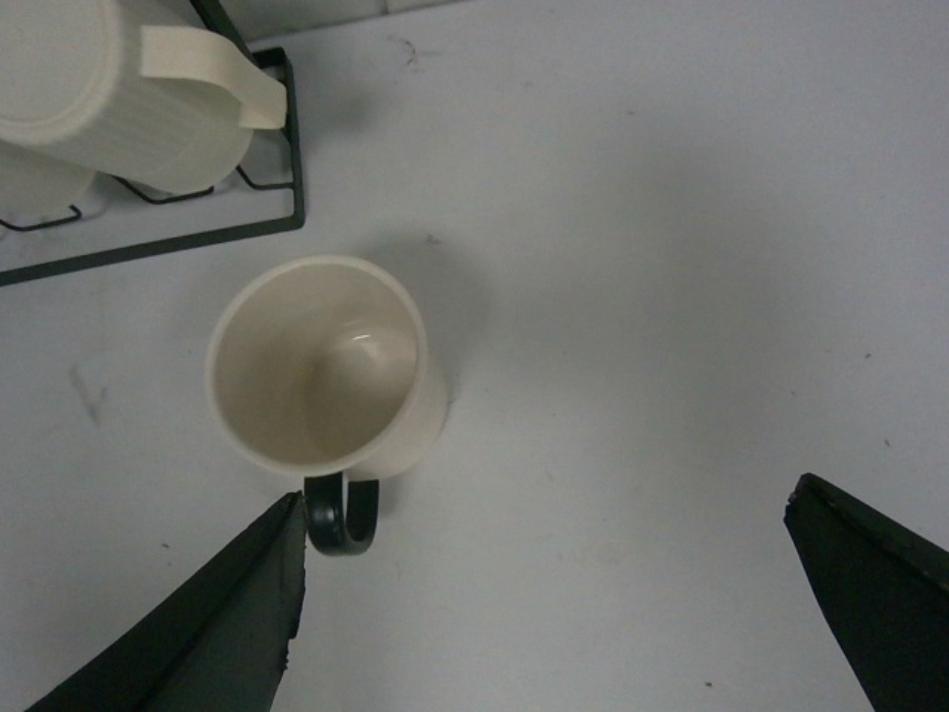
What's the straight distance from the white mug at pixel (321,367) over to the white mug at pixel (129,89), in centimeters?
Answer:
The estimated distance from the white mug at pixel (129,89) to the white mug at pixel (321,367) is 15.6 cm.
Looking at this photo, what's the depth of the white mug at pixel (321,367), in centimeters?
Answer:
From the viewpoint of this photo, the white mug at pixel (321,367) is 32.3 cm away.
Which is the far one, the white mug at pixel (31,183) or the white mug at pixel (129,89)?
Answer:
Given the white mug at pixel (31,183) and the white mug at pixel (129,89), the farther one from the lens is the white mug at pixel (31,183).
